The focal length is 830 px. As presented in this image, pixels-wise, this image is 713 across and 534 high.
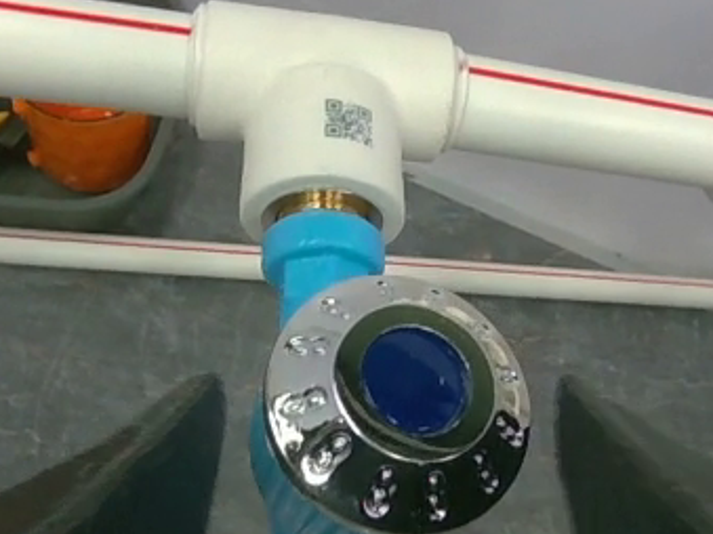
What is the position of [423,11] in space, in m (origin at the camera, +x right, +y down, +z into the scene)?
(0.051, -0.192, 0.616)

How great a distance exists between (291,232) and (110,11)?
0.07 metres

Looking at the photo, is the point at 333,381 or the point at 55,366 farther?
the point at 55,366

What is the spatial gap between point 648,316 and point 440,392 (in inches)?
23.99

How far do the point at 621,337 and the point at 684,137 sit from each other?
470 mm

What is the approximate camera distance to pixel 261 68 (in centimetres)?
19.1

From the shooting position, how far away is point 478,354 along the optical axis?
11.7 cm

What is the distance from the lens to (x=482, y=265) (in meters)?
0.64

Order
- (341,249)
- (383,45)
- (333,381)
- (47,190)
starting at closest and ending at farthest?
(333,381) → (341,249) → (383,45) → (47,190)

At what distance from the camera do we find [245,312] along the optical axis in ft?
1.97

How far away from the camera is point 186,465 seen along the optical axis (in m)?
0.13

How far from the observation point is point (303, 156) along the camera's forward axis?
18.0 cm

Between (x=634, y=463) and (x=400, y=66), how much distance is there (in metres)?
0.13

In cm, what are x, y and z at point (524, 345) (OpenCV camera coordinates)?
(13.2, 6.2, 63.5)

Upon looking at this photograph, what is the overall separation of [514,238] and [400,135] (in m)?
0.51

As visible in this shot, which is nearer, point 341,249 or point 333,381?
point 333,381

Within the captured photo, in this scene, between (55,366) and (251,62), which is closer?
(251,62)

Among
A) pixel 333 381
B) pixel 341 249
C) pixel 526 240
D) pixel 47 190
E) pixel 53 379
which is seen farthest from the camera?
pixel 526 240

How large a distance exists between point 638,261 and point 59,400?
48.1cm

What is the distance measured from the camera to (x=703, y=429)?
0.63 meters

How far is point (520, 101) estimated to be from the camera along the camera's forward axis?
0.682 ft

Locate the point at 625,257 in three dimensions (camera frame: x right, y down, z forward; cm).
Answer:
(23.7, -0.8, 71.0)

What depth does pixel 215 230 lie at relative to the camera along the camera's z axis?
2.082 feet
